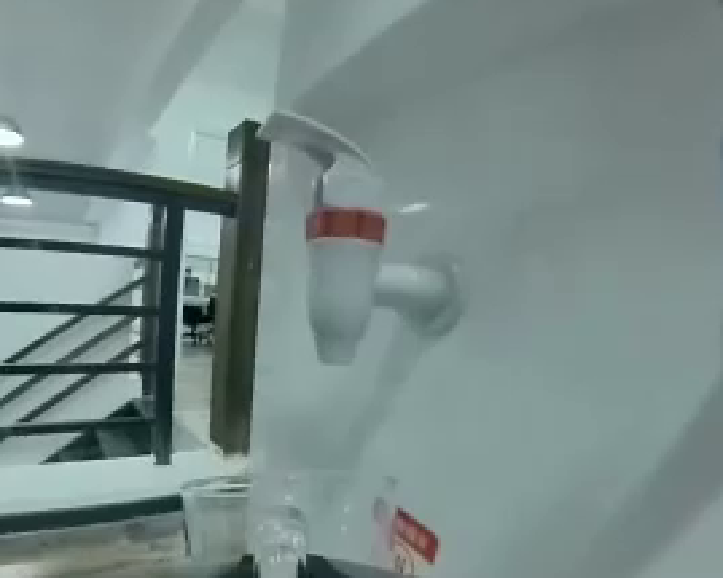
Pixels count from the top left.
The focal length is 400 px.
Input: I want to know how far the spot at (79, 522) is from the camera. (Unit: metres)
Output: Roughly 0.871 metres
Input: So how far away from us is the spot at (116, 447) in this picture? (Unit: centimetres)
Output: Roughly 116.9 centimetres
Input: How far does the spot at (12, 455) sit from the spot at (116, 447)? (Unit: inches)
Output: Roughly 14.3 inches
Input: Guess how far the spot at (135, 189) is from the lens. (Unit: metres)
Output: Roughly 1.099 metres
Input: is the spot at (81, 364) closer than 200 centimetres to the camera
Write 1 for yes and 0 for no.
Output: 1
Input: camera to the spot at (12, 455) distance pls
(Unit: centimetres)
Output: Roughly 93.3 centimetres
